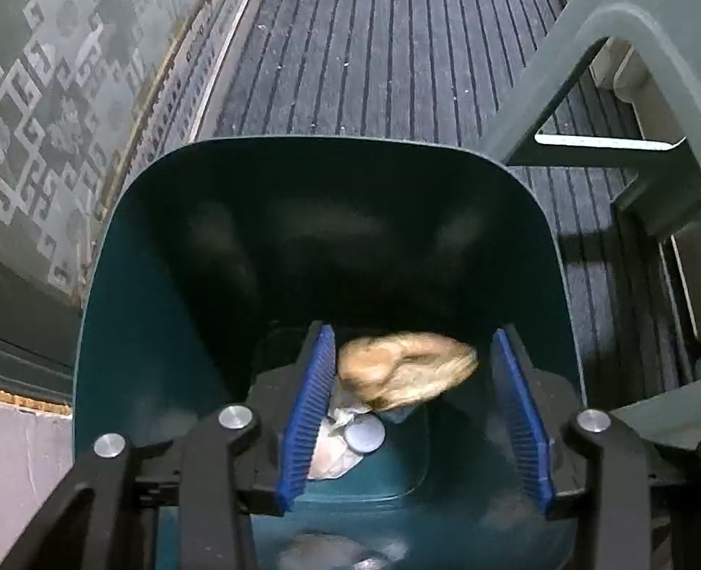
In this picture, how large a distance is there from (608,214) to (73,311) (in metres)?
0.633

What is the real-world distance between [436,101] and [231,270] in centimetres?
42.2

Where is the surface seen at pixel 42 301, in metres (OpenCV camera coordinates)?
(-0.226, 0.021, 0.266)

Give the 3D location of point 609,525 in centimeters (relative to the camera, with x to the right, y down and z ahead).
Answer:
(3.7, 3.9, 5.2)

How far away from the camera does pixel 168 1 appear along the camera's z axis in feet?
1.257

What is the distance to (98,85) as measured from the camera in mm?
304

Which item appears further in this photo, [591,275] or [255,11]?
[255,11]

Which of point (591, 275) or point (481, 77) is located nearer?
point (591, 275)

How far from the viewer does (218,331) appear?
358 mm

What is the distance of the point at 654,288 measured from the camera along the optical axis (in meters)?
0.496

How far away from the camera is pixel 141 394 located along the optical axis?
230 millimetres

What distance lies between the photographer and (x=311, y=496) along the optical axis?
407 mm

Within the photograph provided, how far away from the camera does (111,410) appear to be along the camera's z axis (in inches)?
7.57

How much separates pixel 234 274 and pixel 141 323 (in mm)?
102

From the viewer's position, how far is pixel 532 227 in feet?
0.693

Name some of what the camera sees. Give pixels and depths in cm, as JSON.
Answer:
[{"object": "teal bin", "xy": [129, 321], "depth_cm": 22.0}]

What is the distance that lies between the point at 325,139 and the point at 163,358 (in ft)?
0.556

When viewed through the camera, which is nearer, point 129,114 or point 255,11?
point 129,114
